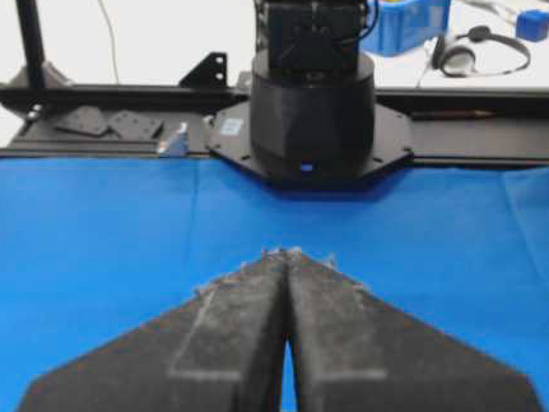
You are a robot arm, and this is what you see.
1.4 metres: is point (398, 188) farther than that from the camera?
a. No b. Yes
a
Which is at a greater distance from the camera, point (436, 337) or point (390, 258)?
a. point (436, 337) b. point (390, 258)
b
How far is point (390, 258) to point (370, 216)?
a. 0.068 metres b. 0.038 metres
a
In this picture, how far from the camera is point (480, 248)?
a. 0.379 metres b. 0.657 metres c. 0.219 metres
b
